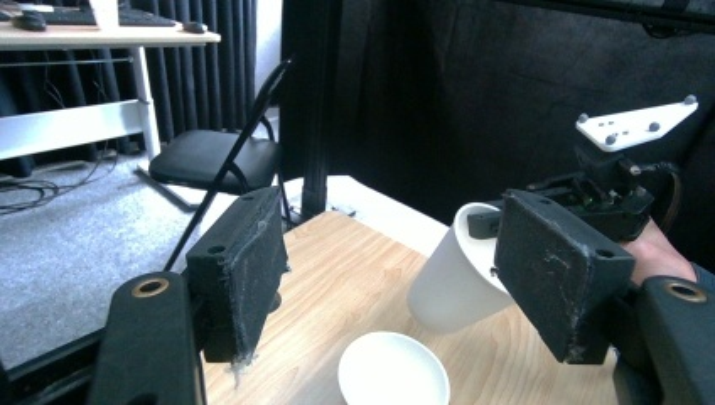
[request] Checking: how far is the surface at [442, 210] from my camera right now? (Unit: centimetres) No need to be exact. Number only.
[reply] 144
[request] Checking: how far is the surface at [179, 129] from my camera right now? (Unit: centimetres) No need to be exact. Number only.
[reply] 213
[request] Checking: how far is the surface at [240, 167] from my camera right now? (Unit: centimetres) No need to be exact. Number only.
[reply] 114
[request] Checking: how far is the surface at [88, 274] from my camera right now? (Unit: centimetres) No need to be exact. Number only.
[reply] 126
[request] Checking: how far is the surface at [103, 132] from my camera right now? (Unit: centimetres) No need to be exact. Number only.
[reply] 161
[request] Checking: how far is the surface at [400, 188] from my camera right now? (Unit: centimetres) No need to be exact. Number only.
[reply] 154
